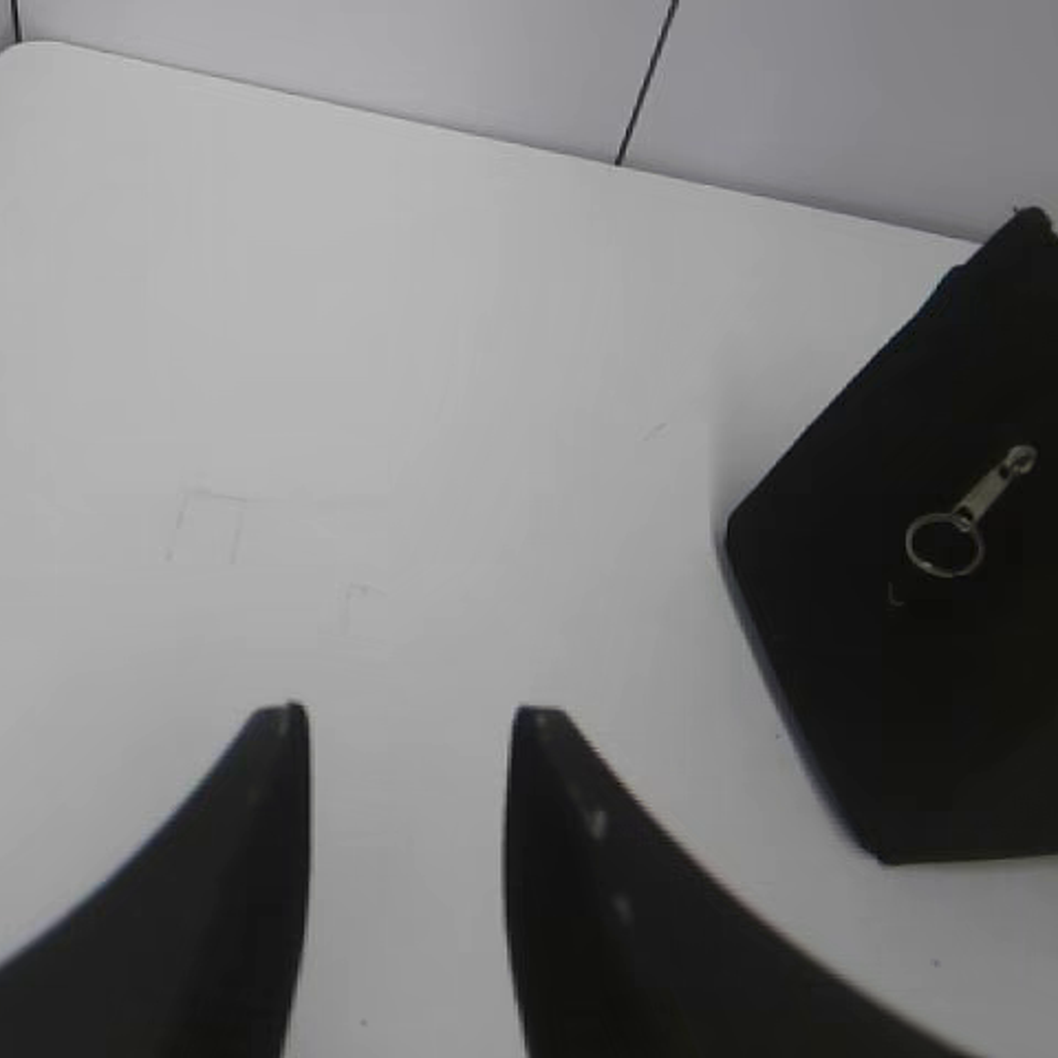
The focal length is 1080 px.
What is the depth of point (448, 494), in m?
0.49
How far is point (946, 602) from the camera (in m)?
0.36
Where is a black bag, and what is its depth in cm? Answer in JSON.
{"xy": [929, 640], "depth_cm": 37.0}
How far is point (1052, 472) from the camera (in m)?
0.33
